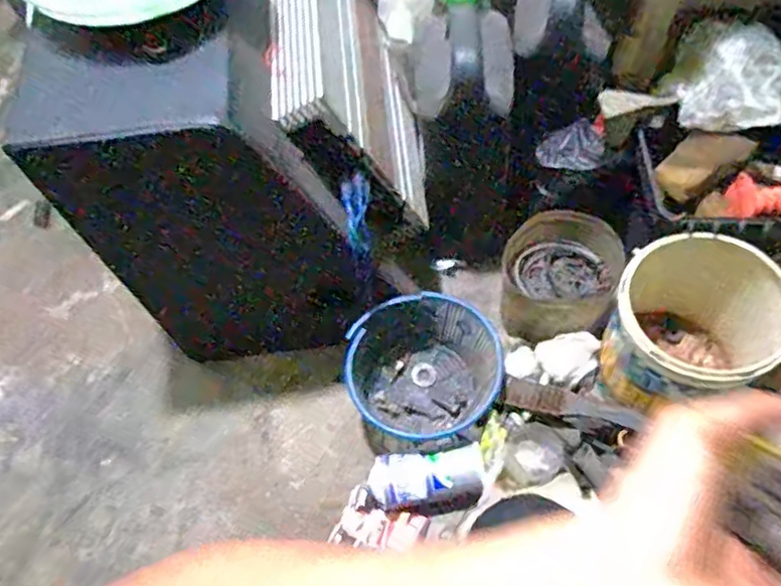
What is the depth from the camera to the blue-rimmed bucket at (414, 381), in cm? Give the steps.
Opposite edges: (343, 372), (505, 372)
Actual span across the view ~ 20.2 cm
Span in the image = 505 - 343 = 162 px
Focal length ~ 630 px
Distance from the camera = focal length * actual span / span in the image = 630 * 20.2 / 162 = 78.6 cm
